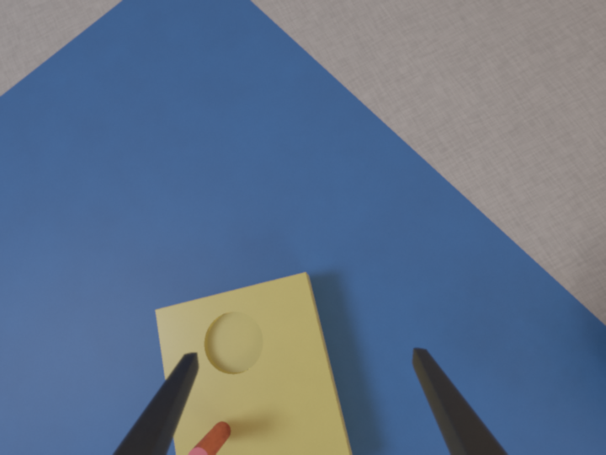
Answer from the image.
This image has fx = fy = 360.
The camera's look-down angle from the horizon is 77 degrees.
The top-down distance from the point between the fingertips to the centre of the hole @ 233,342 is 6cm.
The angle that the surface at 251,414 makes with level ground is 0 degrees.
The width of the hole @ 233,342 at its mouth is 4cm.
